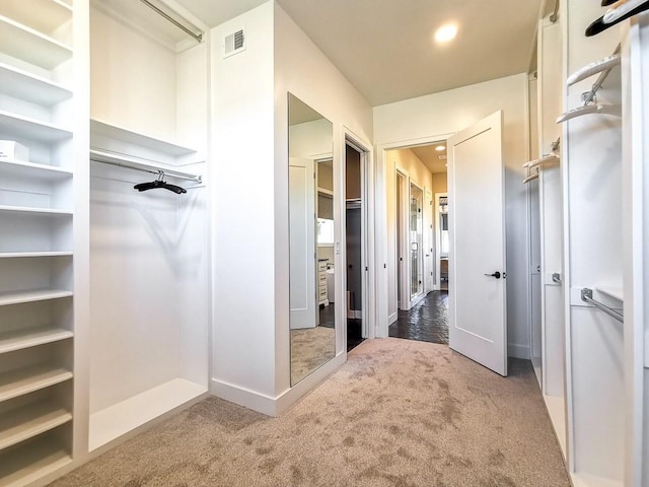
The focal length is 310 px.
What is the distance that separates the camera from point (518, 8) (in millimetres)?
2197

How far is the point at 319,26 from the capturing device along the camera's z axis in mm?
2373

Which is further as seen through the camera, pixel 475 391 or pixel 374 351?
pixel 374 351

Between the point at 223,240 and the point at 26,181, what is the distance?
3.74 ft

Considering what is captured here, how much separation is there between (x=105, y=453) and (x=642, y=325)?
98.7 inches

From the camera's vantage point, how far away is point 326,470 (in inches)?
61.9

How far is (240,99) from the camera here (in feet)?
7.41

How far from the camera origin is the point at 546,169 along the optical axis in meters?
2.29

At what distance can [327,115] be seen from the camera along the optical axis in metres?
2.76

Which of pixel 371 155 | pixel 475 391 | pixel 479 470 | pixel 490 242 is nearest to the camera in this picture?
pixel 479 470

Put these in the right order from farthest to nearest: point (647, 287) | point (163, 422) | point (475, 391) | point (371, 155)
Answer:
point (371, 155)
point (475, 391)
point (163, 422)
point (647, 287)

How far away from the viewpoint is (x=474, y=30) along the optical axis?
8.00 ft

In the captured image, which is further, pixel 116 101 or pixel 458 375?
pixel 458 375

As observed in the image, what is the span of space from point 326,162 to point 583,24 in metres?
1.82

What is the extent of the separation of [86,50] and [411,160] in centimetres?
484

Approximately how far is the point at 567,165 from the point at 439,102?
2.30 metres

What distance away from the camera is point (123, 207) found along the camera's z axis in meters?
2.21

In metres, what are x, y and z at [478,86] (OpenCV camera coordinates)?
(1.65, -1.68, 3.28)

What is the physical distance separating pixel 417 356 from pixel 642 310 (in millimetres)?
2403

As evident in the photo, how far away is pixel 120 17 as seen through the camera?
7.06 feet

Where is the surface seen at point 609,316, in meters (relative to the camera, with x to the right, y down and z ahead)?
(1.32, 0.34, 1.42)

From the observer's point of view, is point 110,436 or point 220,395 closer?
point 110,436

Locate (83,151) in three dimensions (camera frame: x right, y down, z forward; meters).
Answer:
(-1.28, -0.49, 1.63)
